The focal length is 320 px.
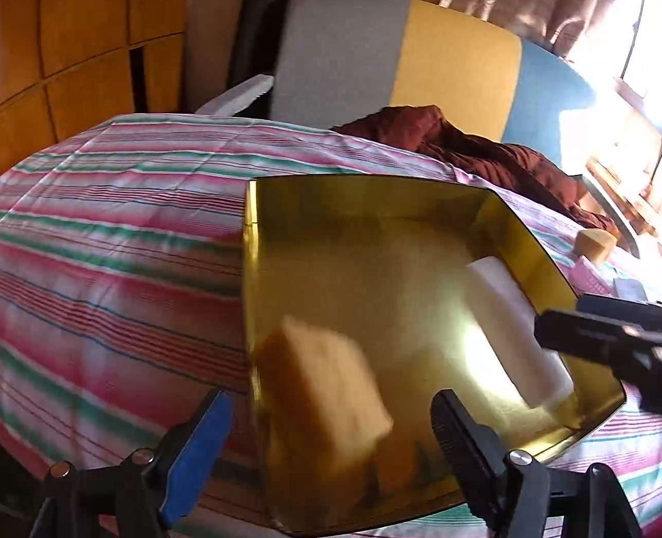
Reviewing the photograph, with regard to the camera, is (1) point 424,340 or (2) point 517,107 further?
(2) point 517,107

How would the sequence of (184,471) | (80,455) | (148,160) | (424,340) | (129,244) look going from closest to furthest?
(184,471), (80,455), (424,340), (129,244), (148,160)

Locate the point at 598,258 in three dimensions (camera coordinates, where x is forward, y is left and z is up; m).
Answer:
(0.349, -0.402, 0.031)

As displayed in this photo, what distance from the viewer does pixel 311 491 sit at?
14.7 cm

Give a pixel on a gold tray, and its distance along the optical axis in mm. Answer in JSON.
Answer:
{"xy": [363, 194], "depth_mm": 316}

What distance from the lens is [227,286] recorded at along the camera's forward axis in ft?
0.827

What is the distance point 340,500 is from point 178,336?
161 millimetres

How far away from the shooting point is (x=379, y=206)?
32.9 cm

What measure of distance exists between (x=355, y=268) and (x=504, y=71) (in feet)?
3.146

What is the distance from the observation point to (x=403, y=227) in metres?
0.332

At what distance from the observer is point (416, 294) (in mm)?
267

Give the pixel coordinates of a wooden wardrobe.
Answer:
(30,51)

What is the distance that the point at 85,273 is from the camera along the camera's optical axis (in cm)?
24.1

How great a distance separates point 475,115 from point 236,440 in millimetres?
1050

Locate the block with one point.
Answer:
(516,333)

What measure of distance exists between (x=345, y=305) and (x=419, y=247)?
113 mm

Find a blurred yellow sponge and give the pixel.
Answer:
(327,384)

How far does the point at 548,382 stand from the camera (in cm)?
15.6

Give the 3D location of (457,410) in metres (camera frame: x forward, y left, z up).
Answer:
(0.092, -0.043, -0.047)

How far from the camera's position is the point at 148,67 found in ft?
2.668

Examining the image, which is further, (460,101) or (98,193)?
(460,101)
